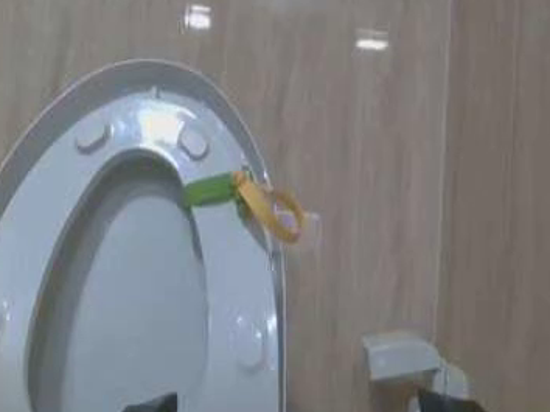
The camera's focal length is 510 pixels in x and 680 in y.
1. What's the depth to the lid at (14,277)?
around 57.4 centimetres
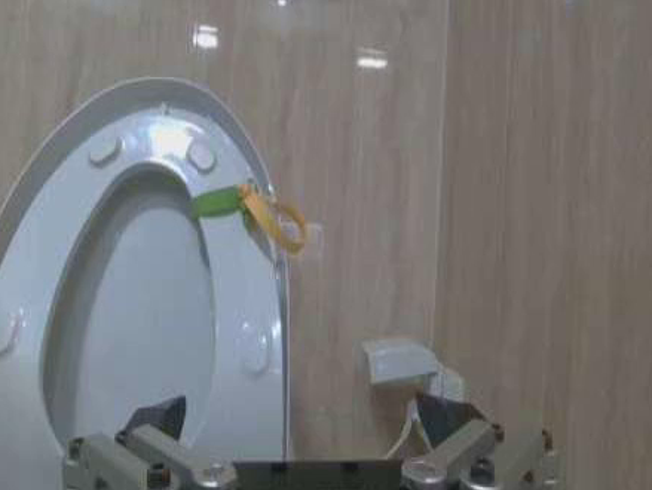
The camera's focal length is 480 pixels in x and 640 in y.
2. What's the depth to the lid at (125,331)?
around 59.1 centimetres
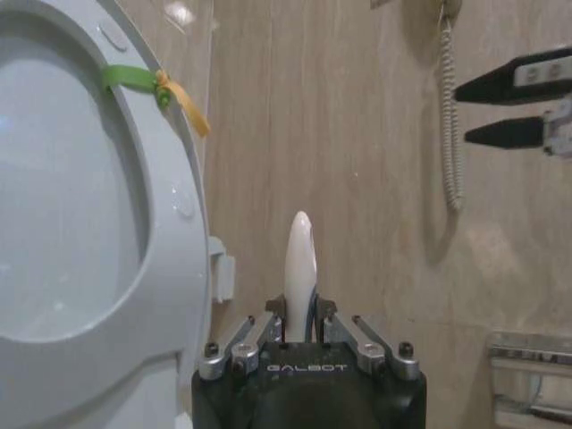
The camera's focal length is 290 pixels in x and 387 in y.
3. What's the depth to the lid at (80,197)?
around 37.2 centimetres
